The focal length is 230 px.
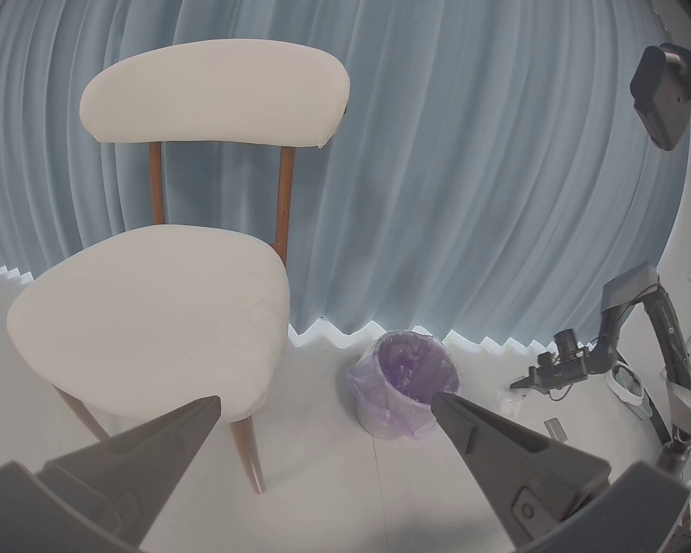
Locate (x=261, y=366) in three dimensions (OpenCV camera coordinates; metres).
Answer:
(-0.088, 0.096, 0.223)

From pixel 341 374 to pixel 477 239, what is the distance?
27.46 inches

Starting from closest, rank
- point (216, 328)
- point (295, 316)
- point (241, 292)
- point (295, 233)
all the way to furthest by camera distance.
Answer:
point (216, 328), point (241, 292), point (295, 233), point (295, 316)

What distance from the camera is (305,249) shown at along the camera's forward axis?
26.00 inches

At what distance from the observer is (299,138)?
0.327 metres

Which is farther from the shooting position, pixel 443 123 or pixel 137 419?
pixel 443 123

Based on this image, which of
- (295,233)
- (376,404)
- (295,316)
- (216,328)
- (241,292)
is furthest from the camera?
(295,316)

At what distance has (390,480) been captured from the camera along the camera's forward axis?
48.8 centimetres

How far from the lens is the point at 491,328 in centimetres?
95.9

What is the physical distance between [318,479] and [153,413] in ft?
1.792

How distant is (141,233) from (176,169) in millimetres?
203

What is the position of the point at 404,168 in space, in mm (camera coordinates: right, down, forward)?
(156, -281, 563)

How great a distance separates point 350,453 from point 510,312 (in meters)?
0.866

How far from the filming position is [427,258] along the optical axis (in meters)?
0.782

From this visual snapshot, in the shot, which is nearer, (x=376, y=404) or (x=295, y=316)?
(x=376, y=404)

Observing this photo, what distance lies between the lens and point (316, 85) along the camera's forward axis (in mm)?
267

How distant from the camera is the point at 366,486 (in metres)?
0.466

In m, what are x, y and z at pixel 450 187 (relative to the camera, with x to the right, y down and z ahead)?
(0.321, -0.268, 0.644)

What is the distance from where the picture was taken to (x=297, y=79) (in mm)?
266

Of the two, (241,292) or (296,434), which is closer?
(241,292)

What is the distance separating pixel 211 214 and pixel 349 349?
0.678 m

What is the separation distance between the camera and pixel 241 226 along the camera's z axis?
609 mm

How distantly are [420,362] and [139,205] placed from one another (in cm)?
93.0
